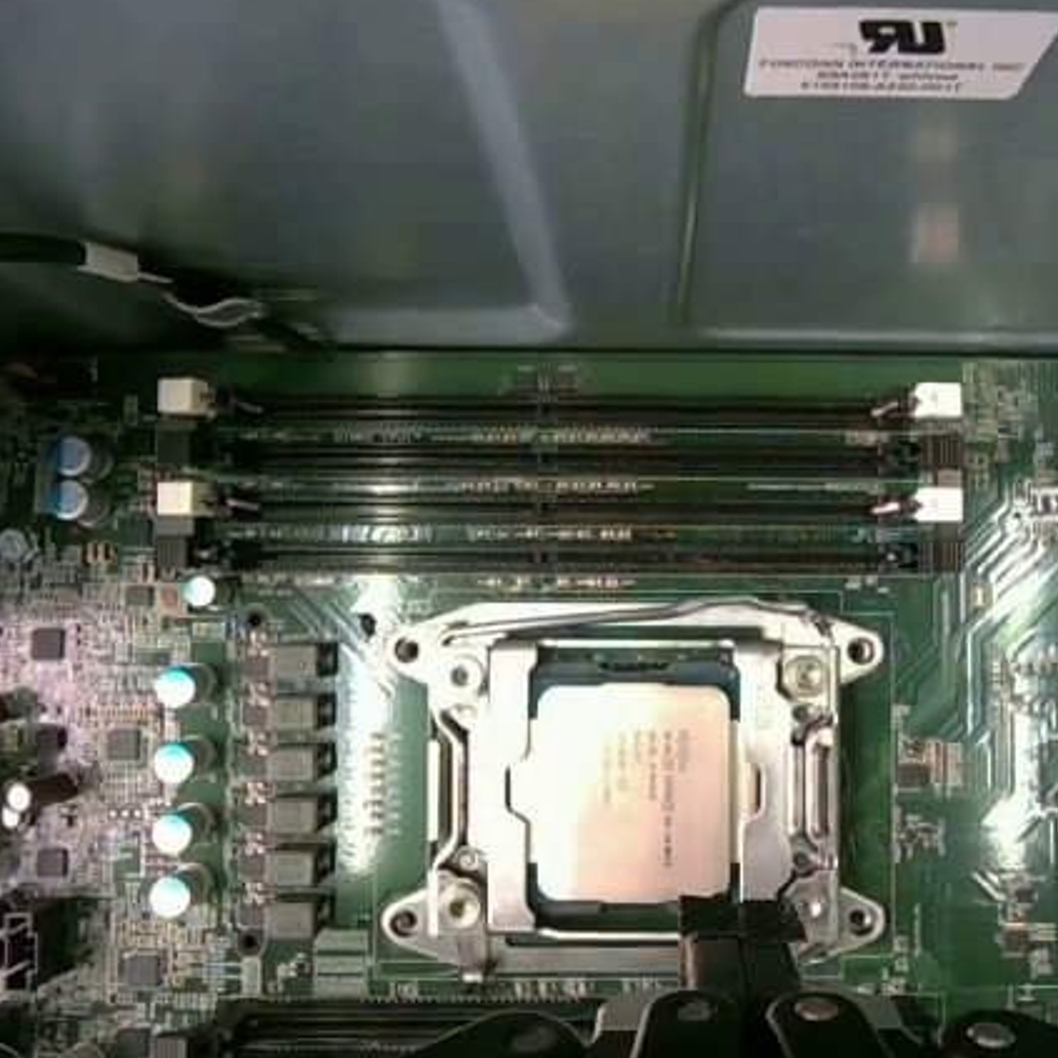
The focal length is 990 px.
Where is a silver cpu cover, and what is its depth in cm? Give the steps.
Position in the image: (624, 786)
Edge pixels: (431, 792), (838, 783)
Span in the image = sqrt((838 - 431)^2 + (792 - 783)^2) = 407 px
Actual span: about 8.2 cm
Distance from the camera = focal length * actual span / span in the image = 990 * 8.2 / 407 = 19.9 cm
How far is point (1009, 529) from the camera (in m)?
0.209
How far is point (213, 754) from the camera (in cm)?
20.3
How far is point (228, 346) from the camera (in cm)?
20.7
